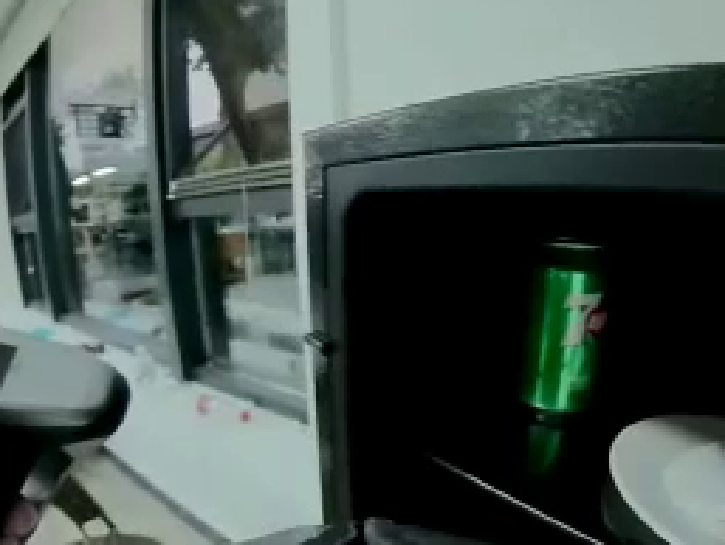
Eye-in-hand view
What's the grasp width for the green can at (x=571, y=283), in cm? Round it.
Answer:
4 cm
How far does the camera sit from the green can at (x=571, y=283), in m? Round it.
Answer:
0.24 m
